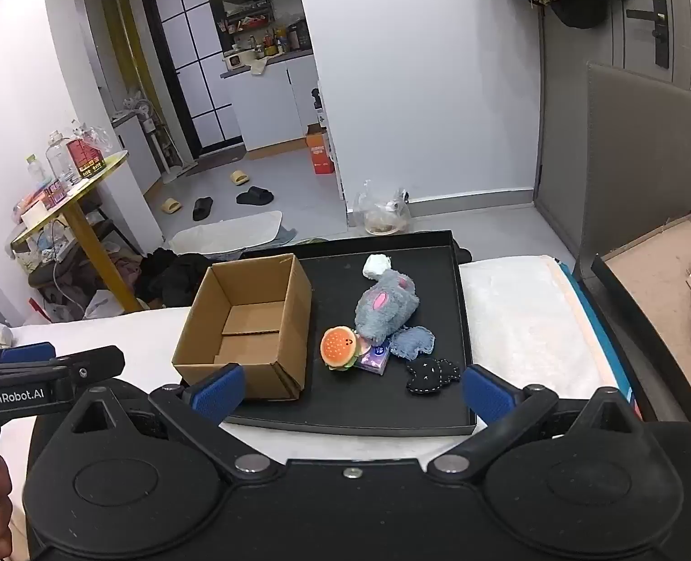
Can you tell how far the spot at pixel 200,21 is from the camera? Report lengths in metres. Maybe 1.934 metres.
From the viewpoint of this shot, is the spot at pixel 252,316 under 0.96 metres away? yes
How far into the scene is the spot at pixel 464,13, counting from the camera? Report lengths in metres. Somewhere near 0.852 metres.
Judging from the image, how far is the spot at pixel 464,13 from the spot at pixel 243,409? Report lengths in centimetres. Roughly 131.2 centimetres in a straight line.
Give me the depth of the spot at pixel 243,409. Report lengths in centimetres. 40.9 centimetres.
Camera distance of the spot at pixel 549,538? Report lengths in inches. Somewhere near 1.2 inches.
